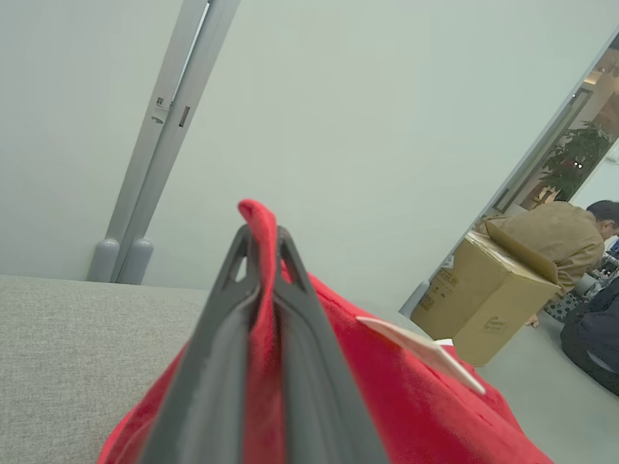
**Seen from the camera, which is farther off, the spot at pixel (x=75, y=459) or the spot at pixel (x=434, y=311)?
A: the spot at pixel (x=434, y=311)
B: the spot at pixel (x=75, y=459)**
A

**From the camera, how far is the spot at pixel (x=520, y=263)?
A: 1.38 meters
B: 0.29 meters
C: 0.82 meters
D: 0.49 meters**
A

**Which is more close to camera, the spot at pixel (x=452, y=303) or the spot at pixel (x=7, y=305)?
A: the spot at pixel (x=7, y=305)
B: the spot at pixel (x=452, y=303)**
A

